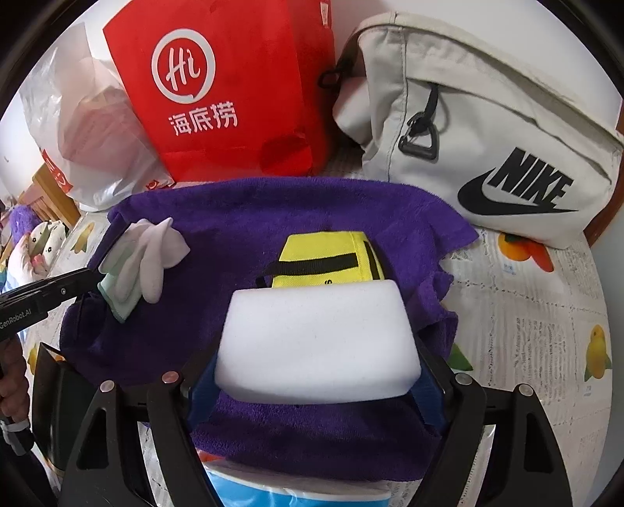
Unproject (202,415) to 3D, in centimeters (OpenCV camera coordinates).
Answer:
(-3.9, 5.1, 6.3)

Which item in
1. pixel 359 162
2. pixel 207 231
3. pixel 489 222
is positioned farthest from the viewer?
pixel 359 162

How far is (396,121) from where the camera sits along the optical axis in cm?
16.5

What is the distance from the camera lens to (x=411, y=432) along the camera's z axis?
10.3 cm

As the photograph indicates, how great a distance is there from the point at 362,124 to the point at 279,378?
20.9 cm

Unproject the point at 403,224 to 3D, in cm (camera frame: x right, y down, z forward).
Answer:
(6.5, -3.1, 17.0)

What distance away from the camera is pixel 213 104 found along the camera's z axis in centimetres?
17.4

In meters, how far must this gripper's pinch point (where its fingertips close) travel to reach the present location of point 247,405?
0.07

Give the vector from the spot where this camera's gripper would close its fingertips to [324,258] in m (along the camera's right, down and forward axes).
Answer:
(0.004, -0.041, 0.028)

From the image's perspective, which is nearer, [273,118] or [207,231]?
[273,118]

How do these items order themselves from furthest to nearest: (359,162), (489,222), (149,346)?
1. (359,162)
2. (489,222)
3. (149,346)

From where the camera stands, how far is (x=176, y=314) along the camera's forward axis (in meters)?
0.17

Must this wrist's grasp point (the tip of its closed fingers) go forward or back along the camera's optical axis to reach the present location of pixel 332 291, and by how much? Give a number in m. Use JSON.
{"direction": "back", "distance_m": 0.026}

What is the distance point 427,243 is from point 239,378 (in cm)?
13.9

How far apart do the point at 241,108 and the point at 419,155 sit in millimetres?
158

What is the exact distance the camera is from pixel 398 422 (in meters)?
0.11

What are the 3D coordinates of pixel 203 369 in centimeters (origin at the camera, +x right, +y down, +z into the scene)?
(-4.1, 3.7, 7.3)

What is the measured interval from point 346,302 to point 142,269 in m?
0.18

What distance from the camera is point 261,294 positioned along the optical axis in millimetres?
104

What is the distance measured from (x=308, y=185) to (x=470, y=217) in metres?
0.15

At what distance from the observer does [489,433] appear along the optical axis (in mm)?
106

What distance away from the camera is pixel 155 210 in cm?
21.9

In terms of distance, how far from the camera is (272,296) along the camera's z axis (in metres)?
0.10

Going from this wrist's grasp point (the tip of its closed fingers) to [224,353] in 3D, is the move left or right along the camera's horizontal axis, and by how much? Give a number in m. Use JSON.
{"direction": "left", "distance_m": 0.038}

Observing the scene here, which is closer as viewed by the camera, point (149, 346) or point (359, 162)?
point (149, 346)

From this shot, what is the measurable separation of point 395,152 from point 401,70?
0.07 m

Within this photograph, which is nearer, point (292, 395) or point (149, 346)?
point (292, 395)
